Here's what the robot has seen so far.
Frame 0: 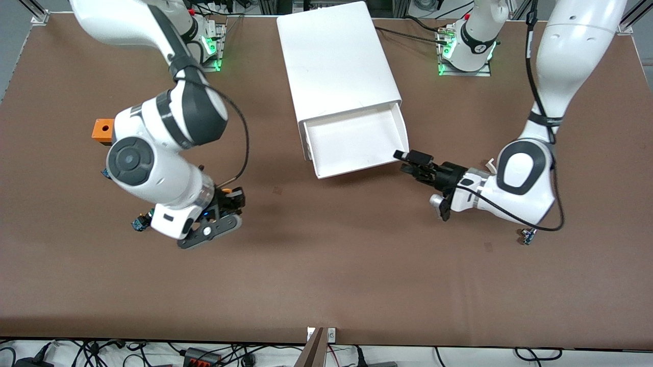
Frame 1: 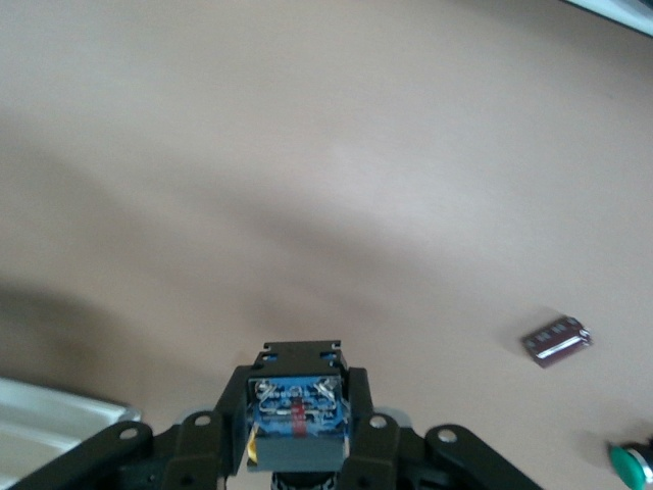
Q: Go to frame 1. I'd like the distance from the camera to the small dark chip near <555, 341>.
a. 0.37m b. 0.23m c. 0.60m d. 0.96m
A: a. 0.37m
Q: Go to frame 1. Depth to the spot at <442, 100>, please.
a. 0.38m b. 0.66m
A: a. 0.38m
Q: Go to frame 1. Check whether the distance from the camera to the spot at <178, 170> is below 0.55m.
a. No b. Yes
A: b. Yes
